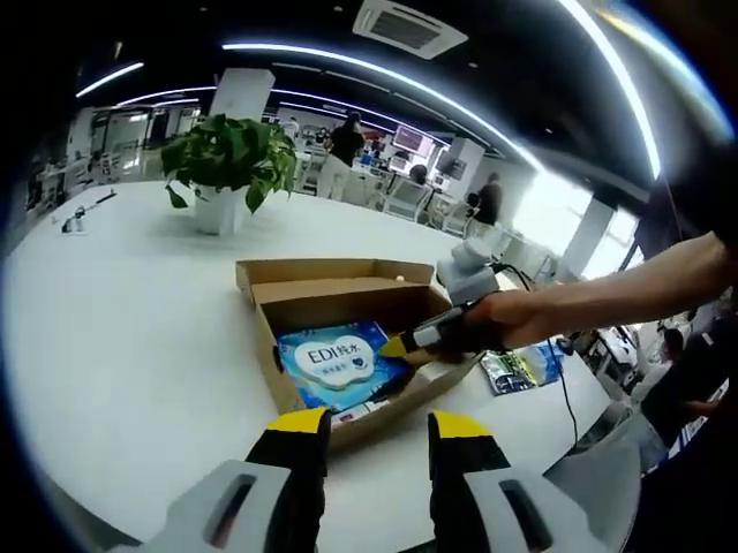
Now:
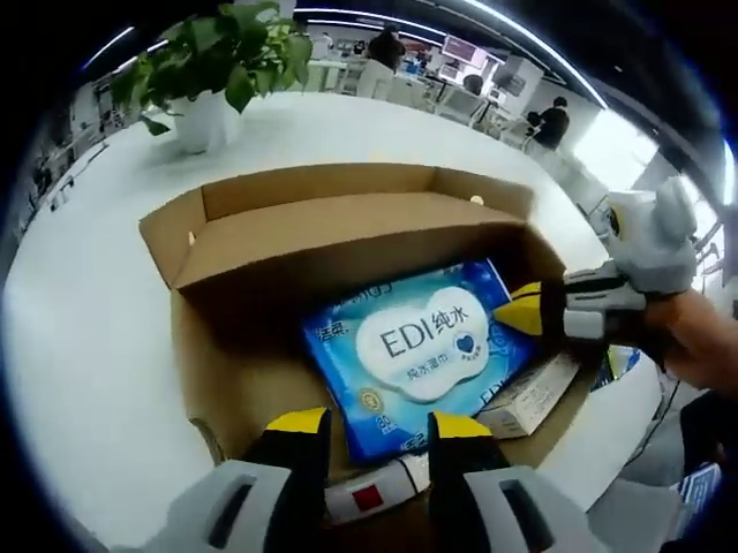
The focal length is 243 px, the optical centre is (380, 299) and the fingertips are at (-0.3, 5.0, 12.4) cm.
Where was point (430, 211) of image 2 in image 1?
[371, 284]
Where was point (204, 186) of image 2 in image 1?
[239, 262]
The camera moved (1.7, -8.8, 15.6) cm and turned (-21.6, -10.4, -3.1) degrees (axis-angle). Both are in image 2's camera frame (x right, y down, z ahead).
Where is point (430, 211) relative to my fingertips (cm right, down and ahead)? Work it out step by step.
Match in image 1: (371, 284)
Lens distortion: too large to triangulate
Depth by eye ≈ 19.3 cm
Right of the camera ≈ 4.3 cm
Down from the camera ≈ -7.4 cm
Offset = (right, down, depth) - fingertips = (4.3, -7.4, 19.3) - (-0.3, 5.0, 12.4) = (4.6, -12.4, 6.9) cm
Would closing now pinch that exact spot? no
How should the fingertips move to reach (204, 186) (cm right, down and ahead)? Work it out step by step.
Match in image 1: (239, 262)
Lens distortion: too large to triangulate
Depth by eye ≈ 17.0 cm
Right of the camera ≈ -17.0 cm
Down from the camera ≈ -11.0 cm
Offset = (right, down, depth) - fingertips = (-17.0, -11.0, 17.0) - (-0.3, 5.0, 12.4) = (-16.7, -16.0, 4.6) cm
Would closing now pinch that exact spot? no
